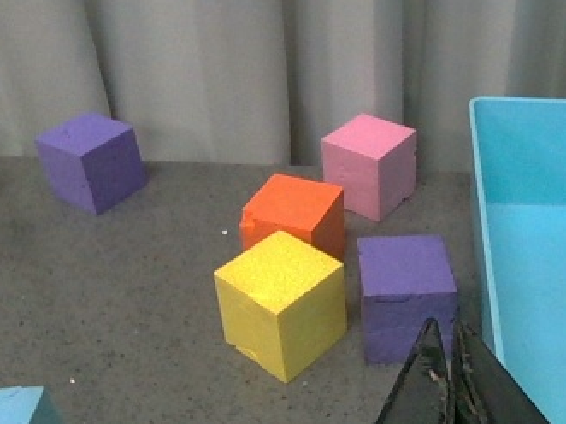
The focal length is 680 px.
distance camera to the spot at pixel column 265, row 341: 43 centimeters
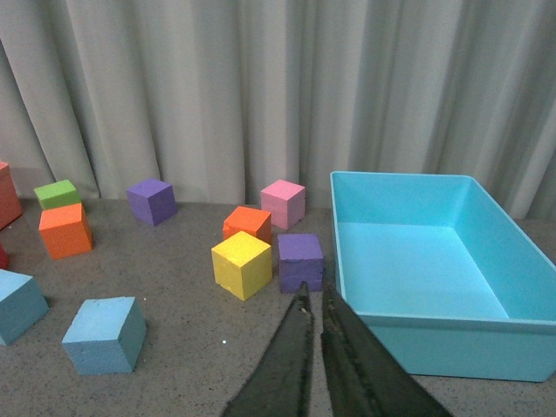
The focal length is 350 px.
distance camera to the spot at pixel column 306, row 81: 63 centimeters
